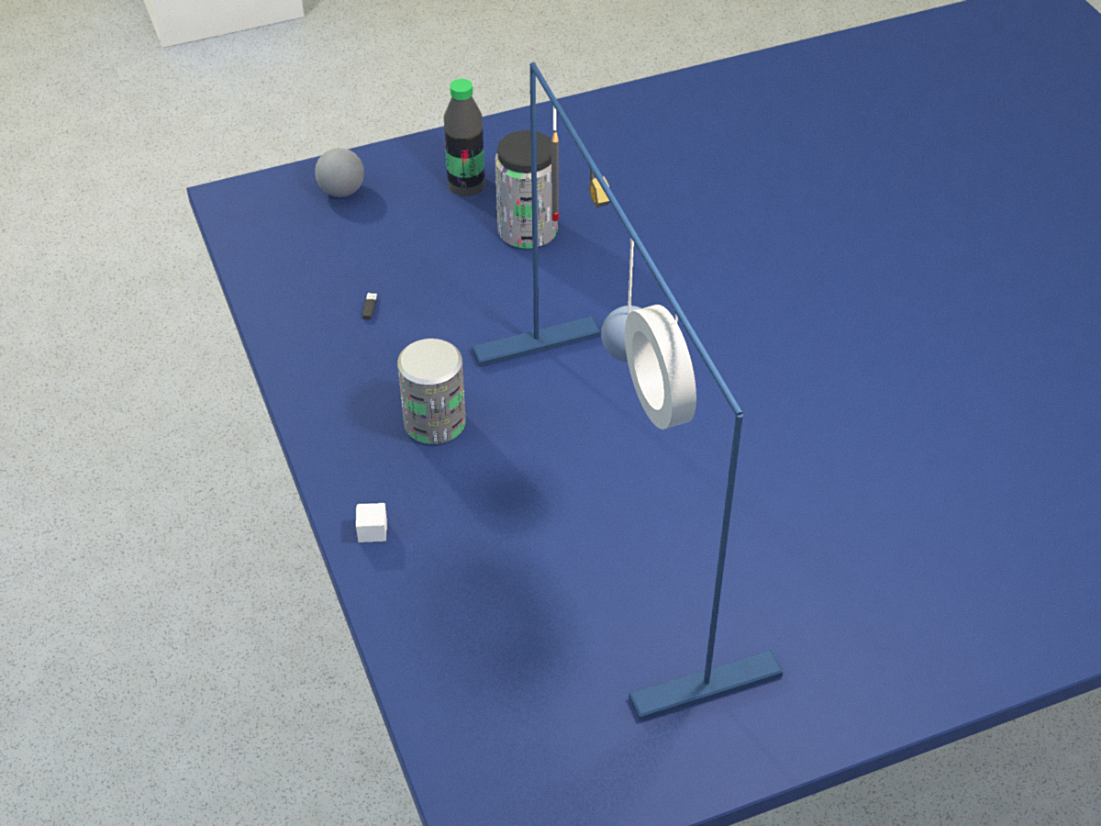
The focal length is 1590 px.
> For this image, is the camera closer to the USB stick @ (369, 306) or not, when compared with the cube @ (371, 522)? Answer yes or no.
No
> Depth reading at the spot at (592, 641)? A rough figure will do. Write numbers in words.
One hundred sixty-nine centimetres
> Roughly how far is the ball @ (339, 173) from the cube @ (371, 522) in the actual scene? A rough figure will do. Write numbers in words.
Fifty-nine centimetres
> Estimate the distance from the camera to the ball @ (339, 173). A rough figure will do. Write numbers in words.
Two hundred fifteen centimetres
